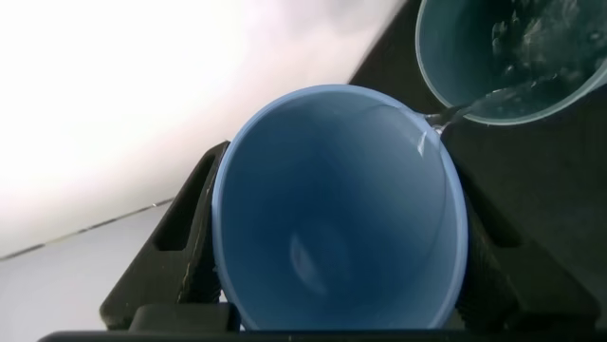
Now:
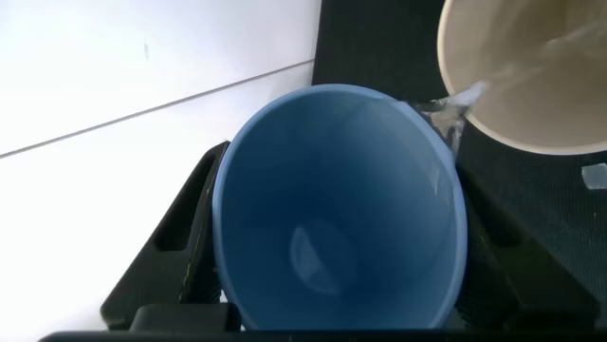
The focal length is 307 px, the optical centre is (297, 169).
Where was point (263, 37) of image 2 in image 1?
out of view
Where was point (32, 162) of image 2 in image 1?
out of view
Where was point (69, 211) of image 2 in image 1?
out of view
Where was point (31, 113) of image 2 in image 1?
out of view
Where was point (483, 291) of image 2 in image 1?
on the gripper
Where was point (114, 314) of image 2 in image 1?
on the gripper
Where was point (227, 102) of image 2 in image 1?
out of view
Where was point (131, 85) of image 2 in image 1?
out of view
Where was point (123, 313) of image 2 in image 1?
on the gripper
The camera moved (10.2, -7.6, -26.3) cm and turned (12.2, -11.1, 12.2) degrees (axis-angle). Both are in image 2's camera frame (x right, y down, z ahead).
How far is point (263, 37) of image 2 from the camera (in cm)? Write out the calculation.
In image 1: out of view, so can't triangulate
Depth: about 36.4 cm
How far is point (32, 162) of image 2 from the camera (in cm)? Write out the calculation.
In image 1: out of view, so can't triangulate
Depth: about 32.9 cm
